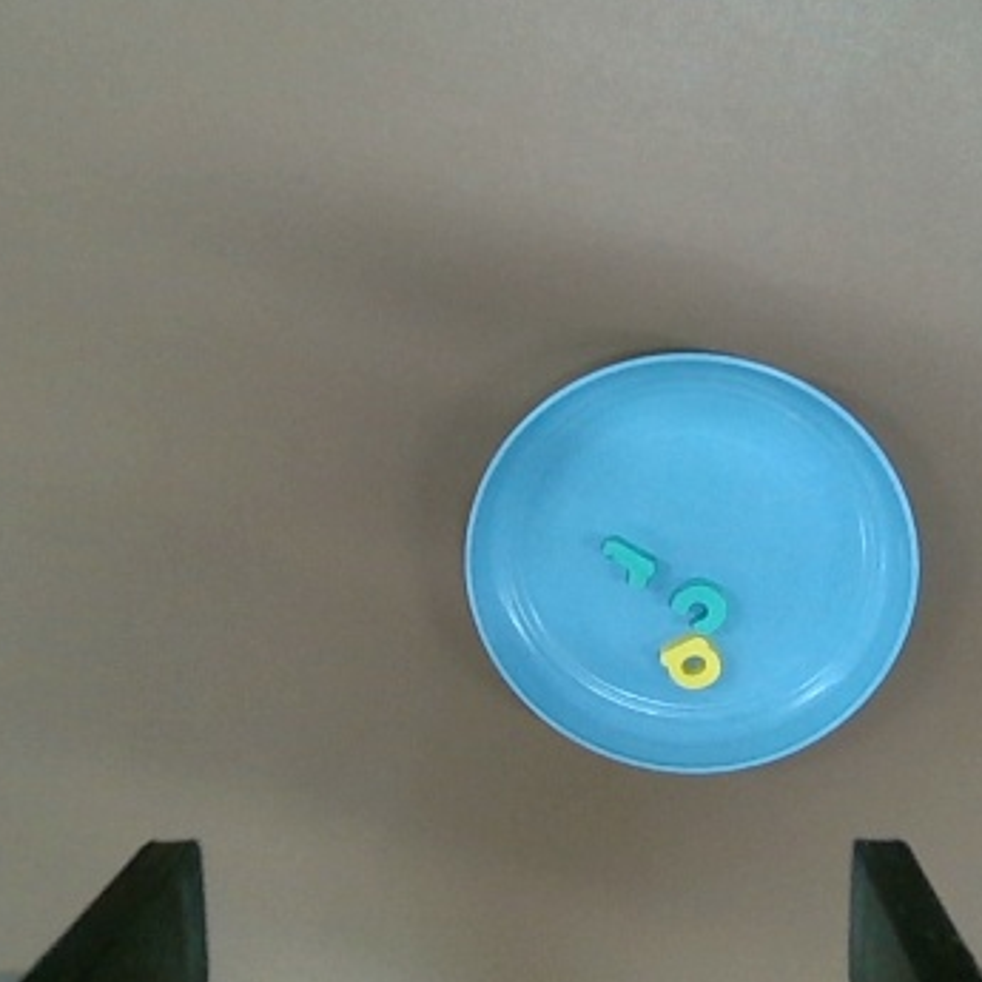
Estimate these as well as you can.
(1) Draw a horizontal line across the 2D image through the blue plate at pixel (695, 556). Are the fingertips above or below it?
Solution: below
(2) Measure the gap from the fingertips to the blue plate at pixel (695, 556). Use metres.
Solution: 0.34 m
